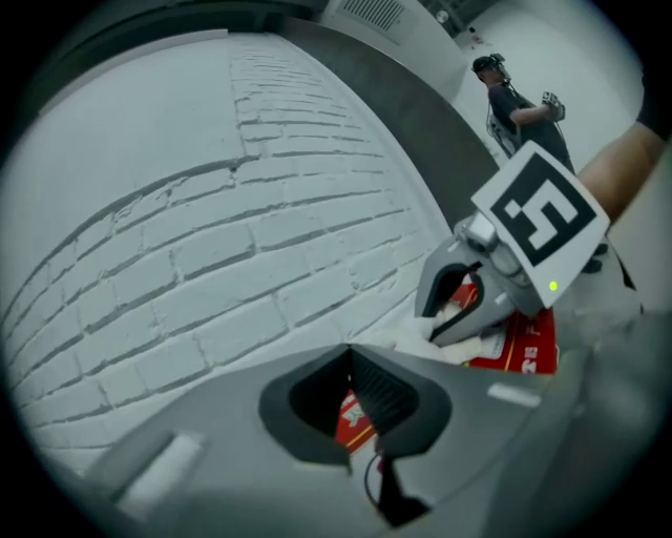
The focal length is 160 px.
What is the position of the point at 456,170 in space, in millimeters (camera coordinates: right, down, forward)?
(308, -257, 328)

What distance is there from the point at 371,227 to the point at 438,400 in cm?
31.3

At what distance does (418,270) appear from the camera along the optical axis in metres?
0.358

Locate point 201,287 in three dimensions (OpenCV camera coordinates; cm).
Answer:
(-19.2, 2.8, 17.6)

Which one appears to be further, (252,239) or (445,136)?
(445,136)

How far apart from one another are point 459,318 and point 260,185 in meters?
0.340

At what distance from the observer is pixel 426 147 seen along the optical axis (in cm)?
36.1

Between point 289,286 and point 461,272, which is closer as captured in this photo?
point 461,272

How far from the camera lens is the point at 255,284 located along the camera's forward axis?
0.689 ft

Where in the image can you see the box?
[521, 353]

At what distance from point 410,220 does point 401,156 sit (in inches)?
8.95

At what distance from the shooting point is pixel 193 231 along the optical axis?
7.23 inches

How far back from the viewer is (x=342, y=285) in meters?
0.267

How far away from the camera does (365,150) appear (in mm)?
389

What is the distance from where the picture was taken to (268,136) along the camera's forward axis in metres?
0.271

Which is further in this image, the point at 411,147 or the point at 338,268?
the point at 411,147

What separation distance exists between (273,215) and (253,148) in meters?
0.166

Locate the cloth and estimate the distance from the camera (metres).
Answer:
[416,338], 0.132 metres

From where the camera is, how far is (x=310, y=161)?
0.984 feet
